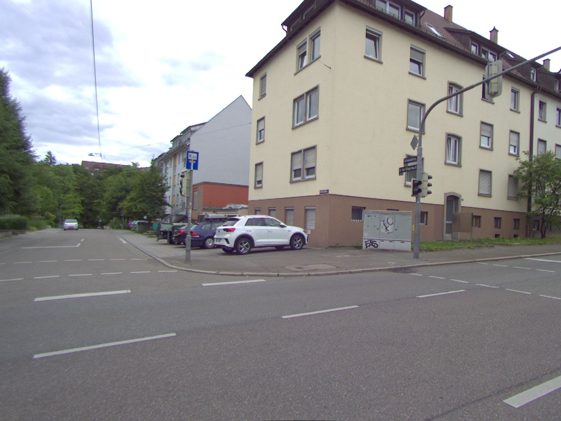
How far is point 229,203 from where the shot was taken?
101ft

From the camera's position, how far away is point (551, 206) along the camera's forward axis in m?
21.3

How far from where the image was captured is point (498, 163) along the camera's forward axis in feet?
72.5

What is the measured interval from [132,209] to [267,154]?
30.0 metres

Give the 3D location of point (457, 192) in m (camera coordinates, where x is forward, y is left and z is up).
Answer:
(20.02, -10.58, 1.02)

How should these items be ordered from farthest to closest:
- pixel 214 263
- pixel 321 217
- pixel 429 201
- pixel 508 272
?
pixel 429 201 > pixel 321 217 > pixel 214 263 > pixel 508 272

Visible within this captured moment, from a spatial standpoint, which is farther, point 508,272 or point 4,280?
point 508,272

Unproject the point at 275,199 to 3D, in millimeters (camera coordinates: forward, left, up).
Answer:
(20572, 299, 637)

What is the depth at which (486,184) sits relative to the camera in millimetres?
21598

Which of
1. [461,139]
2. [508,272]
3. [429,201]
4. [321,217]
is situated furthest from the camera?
[461,139]

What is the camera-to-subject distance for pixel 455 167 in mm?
20055

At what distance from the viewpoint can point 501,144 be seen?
2226 cm

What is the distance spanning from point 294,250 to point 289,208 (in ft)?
18.2

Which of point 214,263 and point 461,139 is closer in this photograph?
point 214,263

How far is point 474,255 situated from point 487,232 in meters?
10.6

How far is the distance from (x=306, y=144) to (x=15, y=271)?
12.5 meters

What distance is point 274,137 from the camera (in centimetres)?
2104

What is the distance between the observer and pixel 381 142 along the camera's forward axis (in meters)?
17.3

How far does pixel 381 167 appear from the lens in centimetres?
1731

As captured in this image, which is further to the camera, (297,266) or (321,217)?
(321,217)

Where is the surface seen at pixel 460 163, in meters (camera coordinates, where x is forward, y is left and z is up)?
(20.26, -10.91, 2.73)

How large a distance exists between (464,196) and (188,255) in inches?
654

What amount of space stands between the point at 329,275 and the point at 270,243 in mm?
6243
